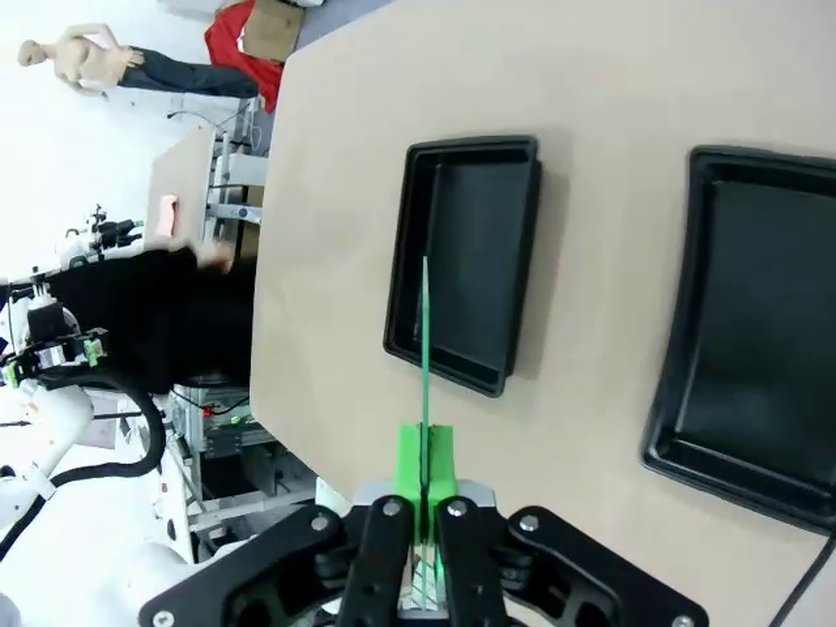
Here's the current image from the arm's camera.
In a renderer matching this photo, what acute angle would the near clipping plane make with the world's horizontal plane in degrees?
47

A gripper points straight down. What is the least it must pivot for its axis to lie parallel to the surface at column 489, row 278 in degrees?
90

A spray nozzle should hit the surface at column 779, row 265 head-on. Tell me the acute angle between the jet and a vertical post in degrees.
0

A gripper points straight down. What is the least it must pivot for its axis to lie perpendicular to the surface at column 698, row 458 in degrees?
76

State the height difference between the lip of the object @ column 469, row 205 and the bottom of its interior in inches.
1.2

